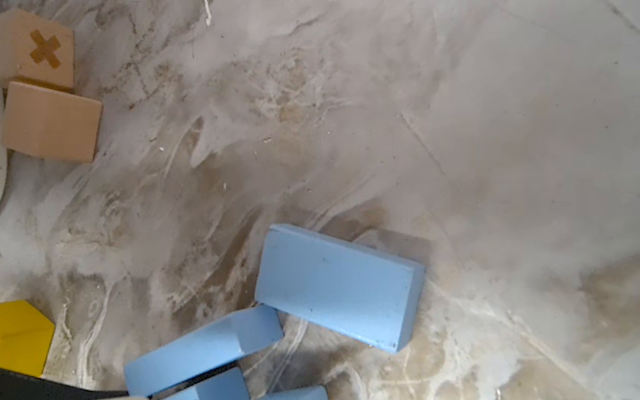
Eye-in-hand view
**Question:** Check whether the distance from the camera to the spot at <481, 343> exceeds 400 mm. True or false?
**Answer:** false

**Question:** Check whether the distance from the camera to the spot at <82, 112> exceeds 470 mm. True or false?
**Answer:** false

**Question:** Check whether the distance from the camera to the spot at <97, 69> exceeds 100 mm. True or false?
**Answer:** true

**Question:** Check whether the distance from the camera to the spot at <470, 149> exceeds 400 mm. True or false?
**Answer:** false

**Question:** Check whether the distance from the camera to the spot at <12, 104> exceeds 610 mm. True or false?
**Answer:** false

